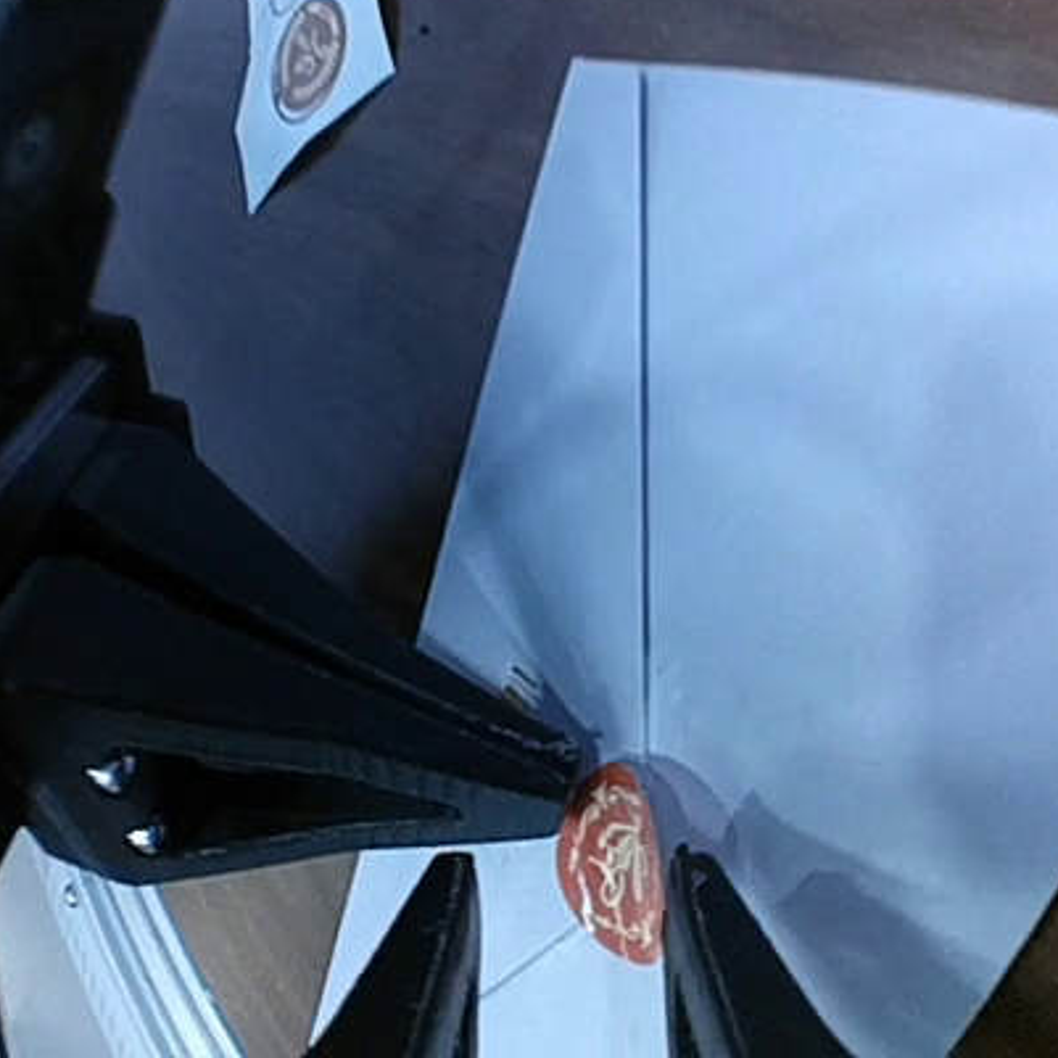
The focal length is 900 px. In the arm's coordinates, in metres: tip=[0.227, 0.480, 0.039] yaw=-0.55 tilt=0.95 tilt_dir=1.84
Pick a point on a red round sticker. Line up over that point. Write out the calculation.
Red round sticker: pixel (605, 853)
Where the gripper would land: (709, 847)
Error right in the picture ≈ -0.017 m
Error up in the picture ≈ -0.003 m
Picture right, in the arm's axes = (cos(yaw), sin(yaw)) = (cos(-0.55), sin(-0.55)) = (0.853, -0.523)
Picture up, in the arm's axes = (-sin(yaw), cos(yaw)) = (0.523, 0.853)
Move = error right × picture right + error up × picture up = -0.017 × (0.853, -0.523) + (-0.003) × (0.523, 0.853) = (-0.016, 0.006) m
Goal = tip + move = (0.227, 0.480) + (-0.016, 0.006) = (0.211, 0.486) m
Distance to move = √((-0.016)² + 0.006²) = 0.017 m
Lined up before the move (within 0.02 m)? 0.017 < 0.02, so yes
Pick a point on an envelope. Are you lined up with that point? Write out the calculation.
Envelope: pixel (879, 383)
Where the gripper would land: (709, 847)
Error right in the picture ≈ 0.027 m
Error up in the picture ≈ 0.059 m
Picture right, in the arm's axes = (cos(yaw), sin(yaw)) = (cos(-0.55), sin(-0.55)) = (0.853, -0.523)
Picture up, in the arm's axes = (-sin(yaw), cos(yaw)) = (0.523, 0.853)
Move = error right × picture right + error up × picture up = 0.027 × (0.853, -0.523) + 0.059 × (0.523, 0.853) = (0.054, 0.036) m
Goal = tip + move = (0.227, 0.480) + (0.054, 0.036) = (0.281, 0.516) m
Distance to move = √(0.054² + 0.036²) = 0.065 m
Lined up (within 0.02 m)? 0.065 ≥ 0.02, so no
